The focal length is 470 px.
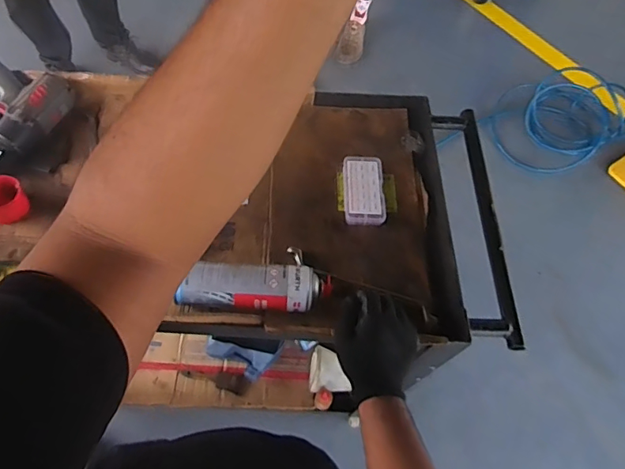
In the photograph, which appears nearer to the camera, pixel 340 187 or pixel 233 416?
pixel 340 187

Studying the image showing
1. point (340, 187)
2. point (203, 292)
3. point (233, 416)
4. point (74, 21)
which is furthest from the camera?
point (74, 21)

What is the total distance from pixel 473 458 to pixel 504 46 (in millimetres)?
1792

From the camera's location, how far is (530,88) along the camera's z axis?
6.783ft

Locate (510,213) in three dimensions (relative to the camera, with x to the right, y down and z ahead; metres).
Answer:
(0.726, -0.082, 1.833)

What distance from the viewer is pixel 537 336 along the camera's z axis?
1748 mm

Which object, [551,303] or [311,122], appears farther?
[551,303]

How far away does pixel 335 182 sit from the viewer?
83.1 centimetres

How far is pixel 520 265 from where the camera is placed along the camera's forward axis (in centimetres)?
181.4

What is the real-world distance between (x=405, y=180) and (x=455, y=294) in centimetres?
22.2

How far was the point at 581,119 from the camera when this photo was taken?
1.99 m

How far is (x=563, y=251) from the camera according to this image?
5.719 feet

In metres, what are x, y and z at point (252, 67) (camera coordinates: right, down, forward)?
(-0.031, -0.085, 0.233)

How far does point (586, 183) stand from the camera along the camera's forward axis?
5.926 feet

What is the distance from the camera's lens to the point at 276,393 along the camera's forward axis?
56.24 inches

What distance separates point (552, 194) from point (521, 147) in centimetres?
27.0

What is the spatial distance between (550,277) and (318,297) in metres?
1.36

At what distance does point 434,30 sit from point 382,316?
223.5 centimetres

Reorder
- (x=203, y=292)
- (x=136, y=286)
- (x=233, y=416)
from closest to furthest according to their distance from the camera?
(x=136, y=286), (x=203, y=292), (x=233, y=416)

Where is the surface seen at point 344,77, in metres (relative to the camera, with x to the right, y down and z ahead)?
(0.132, -0.665, 1.978)

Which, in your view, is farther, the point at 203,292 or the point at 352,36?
the point at 352,36

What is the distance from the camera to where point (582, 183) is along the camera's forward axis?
1809 millimetres

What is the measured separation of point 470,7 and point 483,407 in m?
1.99
